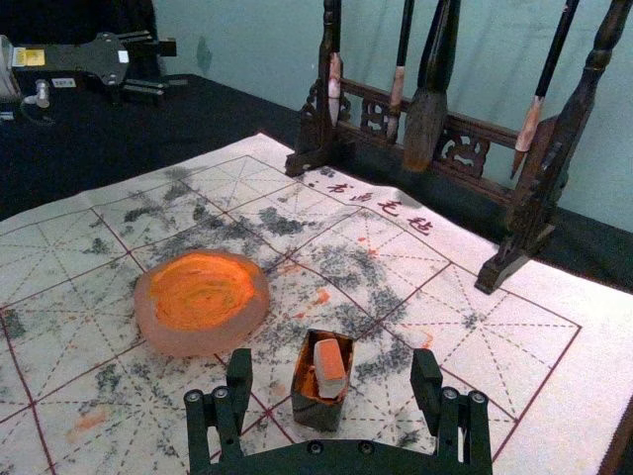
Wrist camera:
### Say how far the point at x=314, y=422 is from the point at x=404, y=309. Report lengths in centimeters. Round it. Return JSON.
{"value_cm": 11}

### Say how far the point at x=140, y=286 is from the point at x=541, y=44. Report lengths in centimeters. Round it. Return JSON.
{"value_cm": 41}

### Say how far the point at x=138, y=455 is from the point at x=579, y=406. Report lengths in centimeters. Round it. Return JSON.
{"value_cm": 25}

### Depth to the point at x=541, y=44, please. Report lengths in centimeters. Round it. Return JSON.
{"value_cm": 36}

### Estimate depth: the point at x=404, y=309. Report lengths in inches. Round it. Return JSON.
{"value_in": 11}

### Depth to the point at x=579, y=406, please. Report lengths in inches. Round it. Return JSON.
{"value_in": 9}

